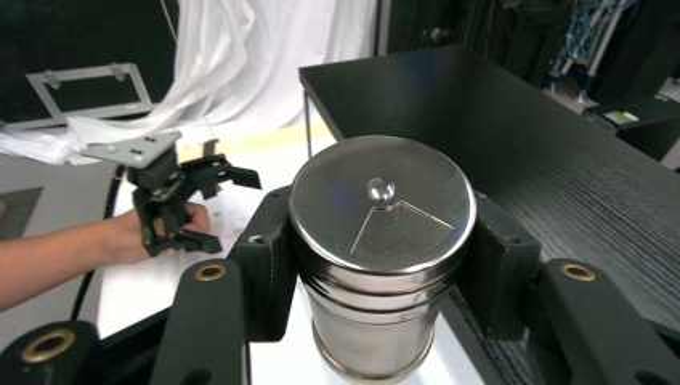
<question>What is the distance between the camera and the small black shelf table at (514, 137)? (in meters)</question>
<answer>Looks like 0.267 meters.</answer>
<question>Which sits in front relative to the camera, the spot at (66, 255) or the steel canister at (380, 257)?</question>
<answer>The steel canister at (380, 257) is closer.</answer>
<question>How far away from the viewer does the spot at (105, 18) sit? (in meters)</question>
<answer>Somewhere near 1.510 meters.</answer>
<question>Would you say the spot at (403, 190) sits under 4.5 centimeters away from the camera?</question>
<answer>Nope</answer>
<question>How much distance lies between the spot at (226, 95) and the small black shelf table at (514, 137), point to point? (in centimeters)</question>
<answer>approx 178.0 centimeters</answer>
